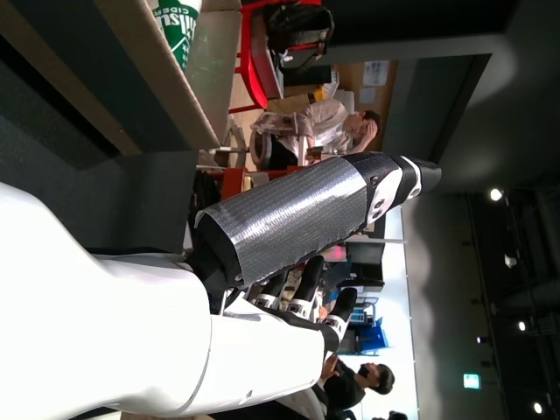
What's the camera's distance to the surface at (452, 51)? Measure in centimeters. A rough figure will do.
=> 309 centimeters
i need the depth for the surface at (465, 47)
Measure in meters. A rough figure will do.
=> 3.04 meters
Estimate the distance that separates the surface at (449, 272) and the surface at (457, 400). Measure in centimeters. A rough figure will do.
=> 167 centimeters
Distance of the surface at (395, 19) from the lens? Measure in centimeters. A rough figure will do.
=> 301 centimeters
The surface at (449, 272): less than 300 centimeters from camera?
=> No
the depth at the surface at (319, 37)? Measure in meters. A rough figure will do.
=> 1.68 meters
